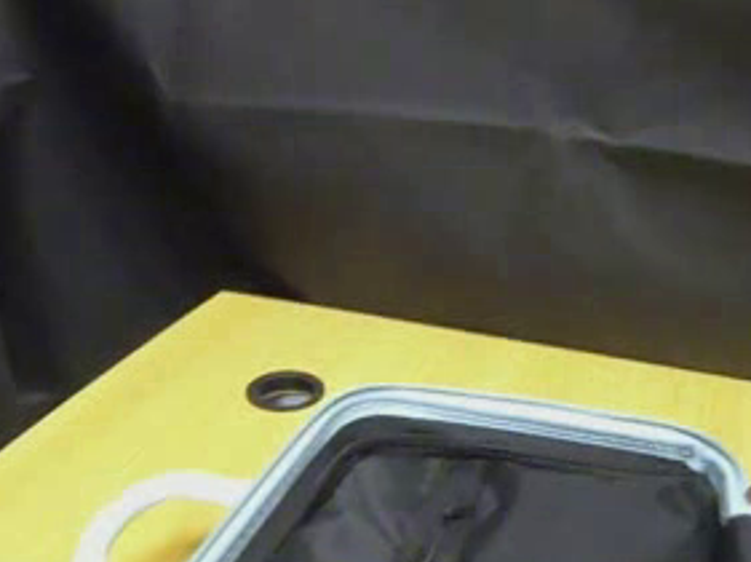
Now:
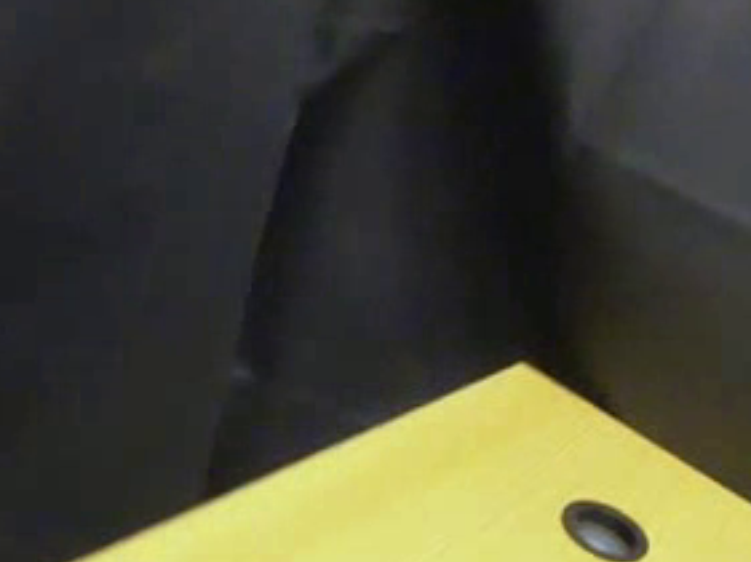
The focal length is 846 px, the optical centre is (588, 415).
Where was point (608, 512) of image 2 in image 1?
[289, 376]
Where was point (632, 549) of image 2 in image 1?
[309, 396]
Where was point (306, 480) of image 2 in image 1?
[43, 429]
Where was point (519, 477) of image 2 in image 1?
[214, 376]
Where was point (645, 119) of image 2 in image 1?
[213, 63]
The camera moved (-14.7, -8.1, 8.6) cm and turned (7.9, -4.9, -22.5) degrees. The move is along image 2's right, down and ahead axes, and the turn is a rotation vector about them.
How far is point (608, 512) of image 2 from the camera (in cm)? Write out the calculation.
Match in image 1: (289, 376)
Lens distortion: too large to triangulate
Depth ≈ 46.2 cm
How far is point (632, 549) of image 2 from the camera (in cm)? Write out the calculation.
Match in image 1: (309, 396)
Lens distortion: too large to triangulate
Depth ≈ 44.0 cm
